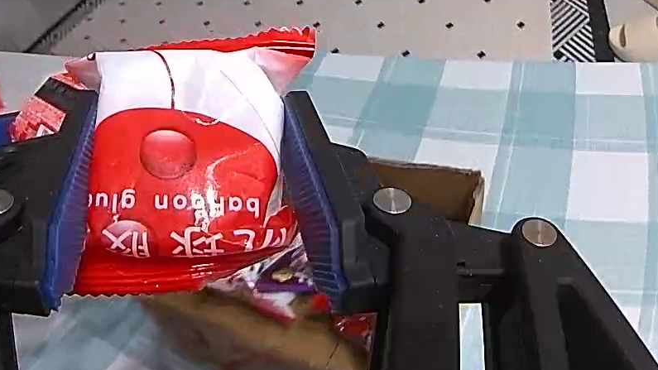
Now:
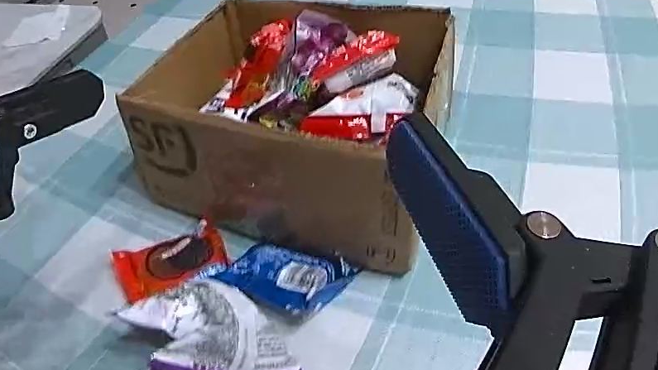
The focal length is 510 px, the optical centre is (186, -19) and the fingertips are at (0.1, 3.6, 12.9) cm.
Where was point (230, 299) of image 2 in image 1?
out of view
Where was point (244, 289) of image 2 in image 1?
out of view
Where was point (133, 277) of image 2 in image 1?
out of view
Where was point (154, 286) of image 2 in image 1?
out of view
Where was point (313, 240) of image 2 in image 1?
out of view
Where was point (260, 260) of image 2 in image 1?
out of view
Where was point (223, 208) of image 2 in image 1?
[238, 362]
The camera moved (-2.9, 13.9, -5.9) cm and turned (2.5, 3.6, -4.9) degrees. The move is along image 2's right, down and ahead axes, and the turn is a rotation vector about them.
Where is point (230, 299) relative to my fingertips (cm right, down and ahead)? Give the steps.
Match in image 1: out of view, so can't triangulate
Estimated depth ≈ 23.8 cm
Right of the camera ≈ 2.4 cm
Down from the camera ≈ 17.4 cm
Offset = (right, down, depth) − fingertips = (2.4, 17.4, 23.8) − (0.1, 3.6, 12.9) = (2.3, 13.8, 10.9) cm
Between the fingers? no
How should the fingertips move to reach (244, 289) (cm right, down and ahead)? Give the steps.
Match in image 1: out of view, so can't triangulate
Estimated depth ≈ 27.1 cm
Right of the camera ≈ 3.6 cm
Down from the camera ≈ 19.0 cm
Offset = (right, down, depth) − fingertips = (3.6, 19.0, 27.1) − (0.1, 3.6, 12.9) = (3.5, 15.4, 14.2) cm
Between the fingers? no
